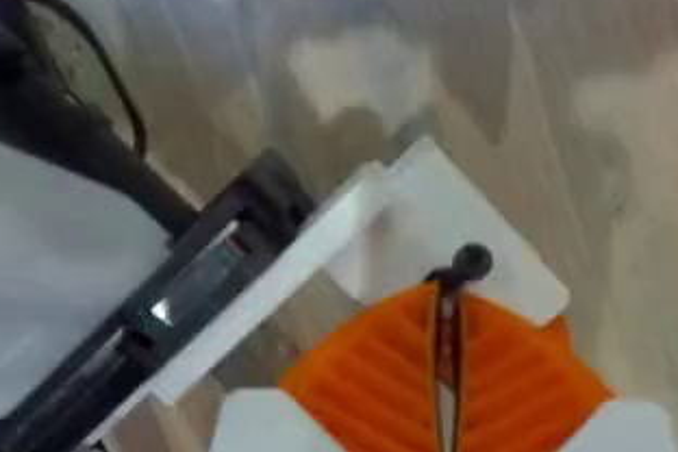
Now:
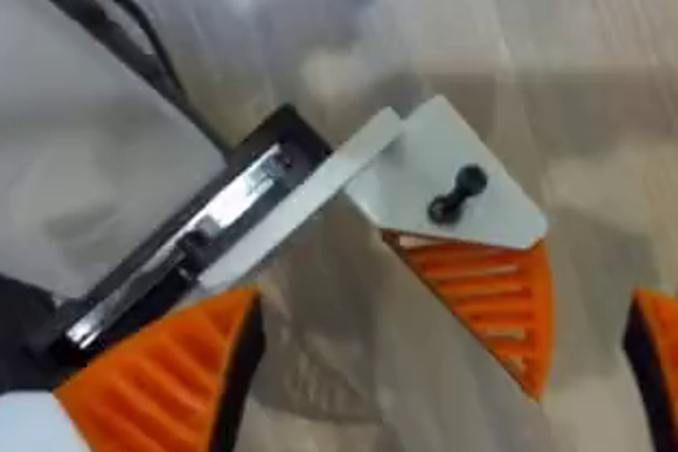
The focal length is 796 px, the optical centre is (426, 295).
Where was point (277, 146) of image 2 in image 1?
[234, 224]
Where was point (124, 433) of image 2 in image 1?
on the gripper
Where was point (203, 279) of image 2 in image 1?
[150, 384]
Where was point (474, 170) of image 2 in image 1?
[476, 250]
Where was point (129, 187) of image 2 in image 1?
[47, 300]
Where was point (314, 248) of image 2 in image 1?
hidden
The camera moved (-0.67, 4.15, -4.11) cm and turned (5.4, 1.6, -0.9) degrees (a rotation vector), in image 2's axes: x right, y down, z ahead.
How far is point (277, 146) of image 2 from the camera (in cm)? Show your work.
In image 1: (234, 224)
Lens distortion: small
Without the rotation = (234, 224) rotated by (-5.4, -1.6, 0.9) degrees = (212, 296)
Parallax in y = 296 - 146 = 150 px
Pixels from centre = 296 - 295 = 1 px
Depth = (focal length · move down - pixels from centre · move ahead) / parallax = (796 · 4.15 - 1 · (-4.11)) / 150 = (3303.4 - (-4.11)) / 150 = 3307.51 / 150 = 22.1 cm
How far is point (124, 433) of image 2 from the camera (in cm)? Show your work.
In image 1: it moves with the camera, so can't triangulate
Depth by eye ≈ 13.2 cm
